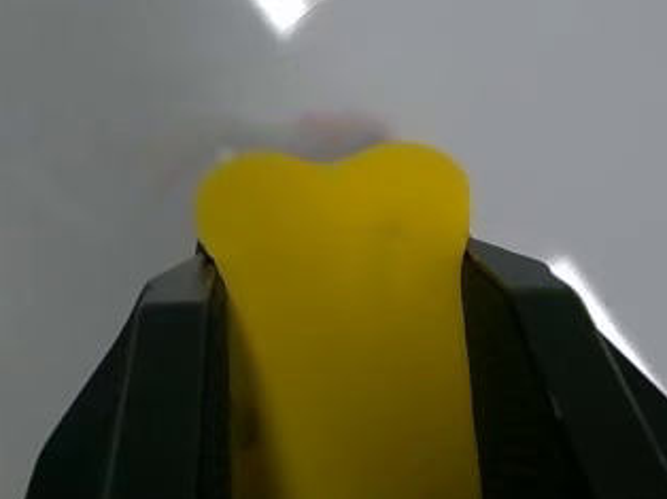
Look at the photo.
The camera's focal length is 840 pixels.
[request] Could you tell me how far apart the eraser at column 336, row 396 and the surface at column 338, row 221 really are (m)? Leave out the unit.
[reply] 0.019
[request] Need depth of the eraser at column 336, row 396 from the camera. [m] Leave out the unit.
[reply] 0.086
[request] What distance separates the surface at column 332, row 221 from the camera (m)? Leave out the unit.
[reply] 0.093
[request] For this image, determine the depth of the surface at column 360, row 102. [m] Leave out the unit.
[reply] 0.122
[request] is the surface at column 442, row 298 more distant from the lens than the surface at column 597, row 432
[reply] Yes
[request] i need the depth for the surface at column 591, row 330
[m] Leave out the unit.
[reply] 0.077
